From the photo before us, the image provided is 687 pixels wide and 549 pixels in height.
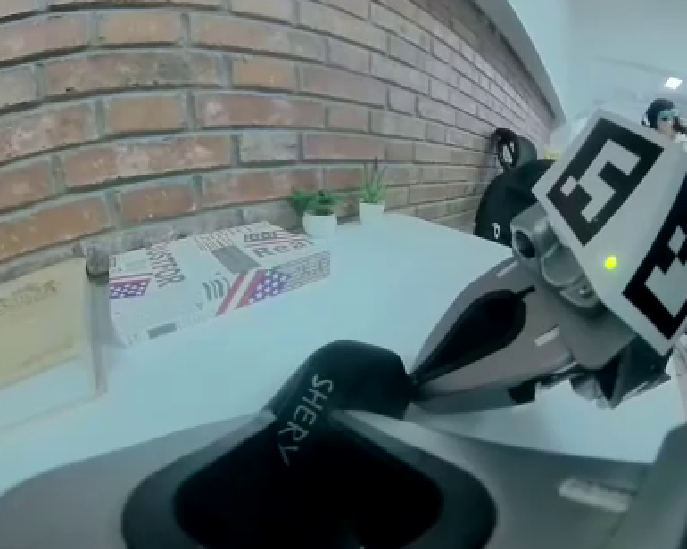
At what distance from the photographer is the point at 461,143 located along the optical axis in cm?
85.7

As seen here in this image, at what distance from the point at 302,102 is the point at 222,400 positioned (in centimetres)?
45.5

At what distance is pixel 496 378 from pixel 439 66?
32.85 inches

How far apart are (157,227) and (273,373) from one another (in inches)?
10.89

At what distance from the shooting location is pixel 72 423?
118 millimetres

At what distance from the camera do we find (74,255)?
0.802 ft

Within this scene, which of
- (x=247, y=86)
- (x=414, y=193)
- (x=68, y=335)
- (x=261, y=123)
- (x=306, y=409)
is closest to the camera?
(x=306, y=409)

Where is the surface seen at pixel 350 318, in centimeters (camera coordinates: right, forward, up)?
(0.8, 27.7, -4.5)

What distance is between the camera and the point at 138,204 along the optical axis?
28.9 cm

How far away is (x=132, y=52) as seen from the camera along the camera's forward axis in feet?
0.70

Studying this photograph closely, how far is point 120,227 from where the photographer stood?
0.28 metres

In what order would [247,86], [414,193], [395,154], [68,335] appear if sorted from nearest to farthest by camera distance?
[68,335], [247,86], [395,154], [414,193]

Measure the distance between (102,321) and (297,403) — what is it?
253 mm

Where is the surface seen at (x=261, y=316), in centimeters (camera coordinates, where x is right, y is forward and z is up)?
(-8.3, 26.3, -4.3)

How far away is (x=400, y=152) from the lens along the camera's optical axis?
641 mm

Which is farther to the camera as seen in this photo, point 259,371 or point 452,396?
point 259,371

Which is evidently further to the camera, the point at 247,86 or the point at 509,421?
the point at 247,86

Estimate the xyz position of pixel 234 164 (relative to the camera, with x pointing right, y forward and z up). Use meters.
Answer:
(-0.160, 0.370, 0.169)

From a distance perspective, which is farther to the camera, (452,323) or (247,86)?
(247,86)

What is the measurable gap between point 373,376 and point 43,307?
29.2 cm

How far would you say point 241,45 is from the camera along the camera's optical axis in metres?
0.31

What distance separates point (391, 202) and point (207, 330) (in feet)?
1.87

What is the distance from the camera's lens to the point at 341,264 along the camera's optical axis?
0.39 meters
